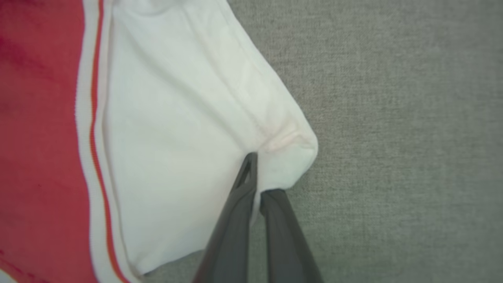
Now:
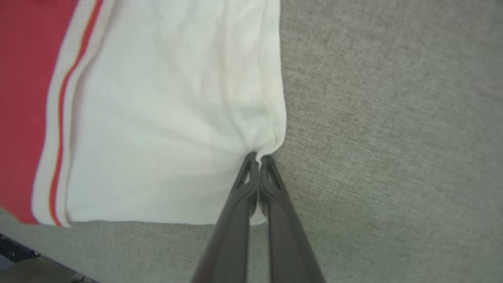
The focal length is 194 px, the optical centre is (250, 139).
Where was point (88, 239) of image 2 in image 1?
out of view
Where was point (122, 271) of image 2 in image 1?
out of view
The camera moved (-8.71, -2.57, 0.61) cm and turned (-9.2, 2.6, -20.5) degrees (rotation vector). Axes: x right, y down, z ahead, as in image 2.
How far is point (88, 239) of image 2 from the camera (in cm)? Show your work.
Match in image 1: out of view, so can't triangulate
Depth by eye ~ 11.4 cm
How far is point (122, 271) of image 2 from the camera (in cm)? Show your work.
Match in image 1: out of view, so can't triangulate
Depth by eye ~ 11.8 cm
